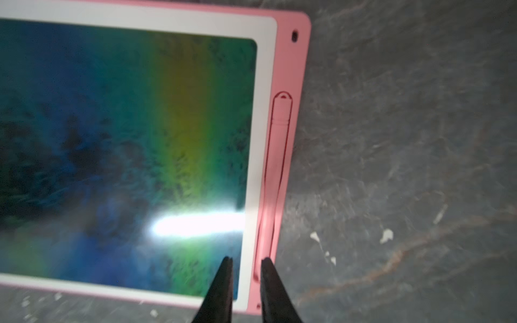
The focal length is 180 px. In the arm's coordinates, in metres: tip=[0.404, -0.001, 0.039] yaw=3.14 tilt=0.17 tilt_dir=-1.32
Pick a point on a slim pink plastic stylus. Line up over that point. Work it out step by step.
Slim pink plastic stylus: at (282, 102)
Spot straight below the gripper: (254, 231)
Gap right in the image ≈ 0.014 m
Gap up in the image ≈ 0.076 m
Image right, in the arm's axes = (cos(yaw), sin(yaw)) = (cos(3.14), sin(3.14)) = (-1.000, 0.002)
Image up, in the arm's axes = (-sin(yaw), cos(yaw)) = (-0.002, -1.000)
Move = gap right * image right + gap up * image up = 0.014 * (-1.000, 0.002) + 0.076 * (-0.002, -1.000) = (-0.014, -0.076) m
Goal = tip + move = (0.404, -0.001) + (-0.014, -0.076) = (0.390, -0.077) m
Length of the move = sqrt((-0.014)^2 + (-0.076)^2) = 0.077 m
Already lined up (within 0.02 m)? 0.077 >= 0.02, so no
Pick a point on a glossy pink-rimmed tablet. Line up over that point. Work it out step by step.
Glossy pink-rimmed tablet: at (149, 95)
Spot straight below the gripper: (254, 231)
Gap right in the image ≈ -0.057 m
Gap up in the image ≈ 0.079 m
Image right, in the arm's axes = (cos(yaw), sin(yaw)) = (cos(3.14), sin(3.14)) = (-1.000, 0.002)
Image up, in the arm's axes = (-sin(yaw), cos(yaw)) = (-0.002, -1.000)
Move = gap right * image right + gap up * image up = -0.057 * (-1.000, 0.002) + 0.079 * (-0.002, -1.000) = (0.057, -0.079) m
Goal = tip + move = (0.404, -0.001) + (0.057, -0.079) = (0.461, -0.080) m
Length of the move = sqrt(0.057^2 + (-0.079)^2) = 0.097 m
Already lined up (within 0.02 m)? 0.097 >= 0.02, so no
